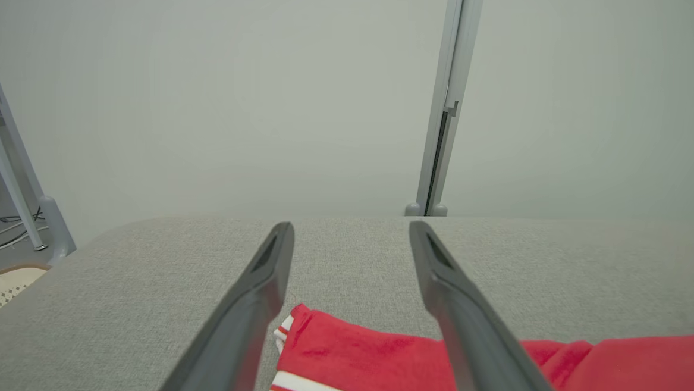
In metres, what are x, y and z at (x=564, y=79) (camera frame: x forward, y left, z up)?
(0.664, -0.515, 0.276)

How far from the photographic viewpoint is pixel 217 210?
2.611ft

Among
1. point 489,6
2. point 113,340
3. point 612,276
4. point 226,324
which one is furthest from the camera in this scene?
point 489,6

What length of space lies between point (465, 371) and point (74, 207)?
3.450 ft

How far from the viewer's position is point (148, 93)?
67.4cm

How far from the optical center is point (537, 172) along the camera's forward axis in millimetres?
757

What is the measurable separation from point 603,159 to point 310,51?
808mm

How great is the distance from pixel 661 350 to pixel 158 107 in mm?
892

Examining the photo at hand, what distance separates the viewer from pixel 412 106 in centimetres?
69.7

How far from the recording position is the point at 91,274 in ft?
1.046

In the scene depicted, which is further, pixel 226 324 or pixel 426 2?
pixel 426 2

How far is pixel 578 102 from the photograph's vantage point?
68.4 centimetres

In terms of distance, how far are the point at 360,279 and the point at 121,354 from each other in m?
0.212

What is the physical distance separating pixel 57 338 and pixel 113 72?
25.02 inches

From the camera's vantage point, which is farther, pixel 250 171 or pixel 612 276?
pixel 250 171

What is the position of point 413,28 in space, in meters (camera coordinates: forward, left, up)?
(0.632, -0.145, 0.361)

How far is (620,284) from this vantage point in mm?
304

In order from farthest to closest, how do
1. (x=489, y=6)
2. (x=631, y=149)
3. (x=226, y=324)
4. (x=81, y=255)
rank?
(x=631, y=149) > (x=489, y=6) > (x=81, y=255) > (x=226, y=324)

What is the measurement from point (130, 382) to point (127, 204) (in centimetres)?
73.3

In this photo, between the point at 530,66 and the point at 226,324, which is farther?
the point at 530,66

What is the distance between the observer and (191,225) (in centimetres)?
42.3

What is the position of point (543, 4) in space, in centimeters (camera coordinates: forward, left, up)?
(60.6, -42.3, 41.4)

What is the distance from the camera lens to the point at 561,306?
26.7cm
